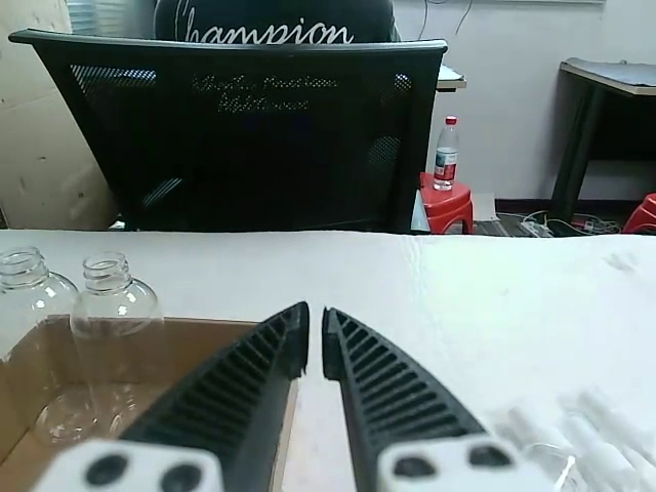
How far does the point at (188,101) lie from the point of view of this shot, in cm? 54.5 cm.
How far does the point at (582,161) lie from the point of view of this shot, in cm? 195.7 cm.
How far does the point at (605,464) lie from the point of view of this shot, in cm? 23.2 cm.
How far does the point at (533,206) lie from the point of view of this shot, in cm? 226.9 cm.
